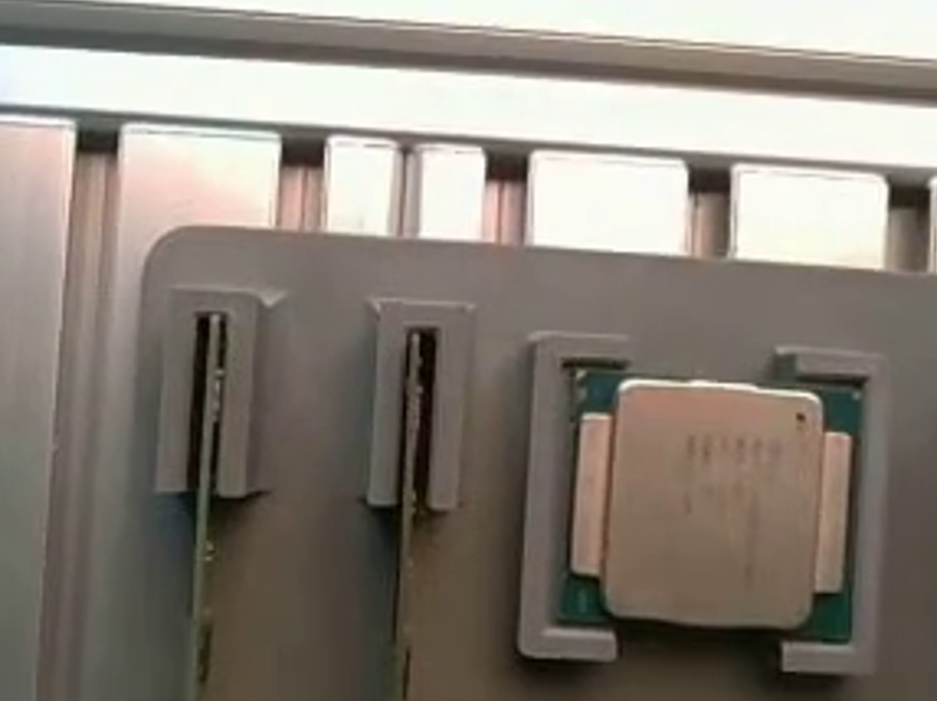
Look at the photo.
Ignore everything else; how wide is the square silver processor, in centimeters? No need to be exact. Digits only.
4
